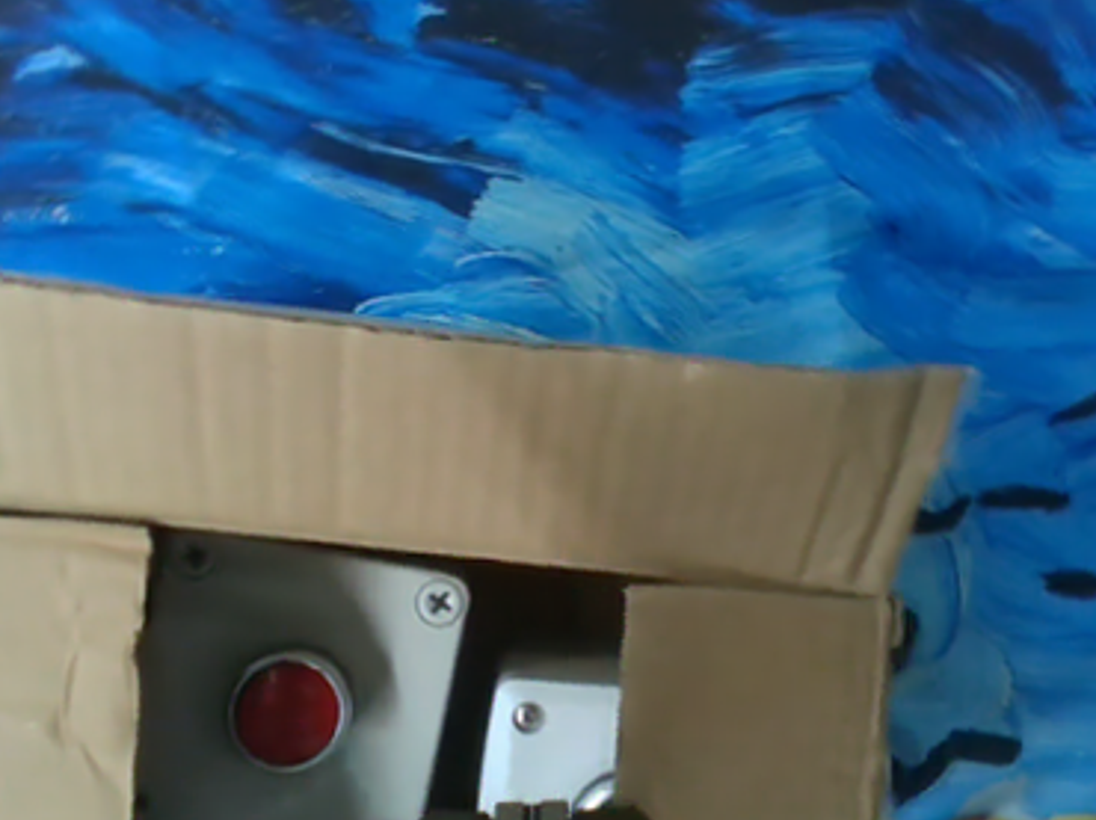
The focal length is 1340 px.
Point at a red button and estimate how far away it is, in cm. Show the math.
Pixel: (288, 703)
Endpoints: (232, 714), (345, 714)
Size in pixels = 345 - 232 = 113 px
True size ≈ 2.6 cm
Depth = focal length * true size / size in pixels = 1340 * 2.6 / 113 = 30.8 cm
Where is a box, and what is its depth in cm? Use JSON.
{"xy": [96, 412], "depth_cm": 25.3}
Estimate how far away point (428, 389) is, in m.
0.24
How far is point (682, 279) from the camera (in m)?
0.41
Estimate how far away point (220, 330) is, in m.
0.24
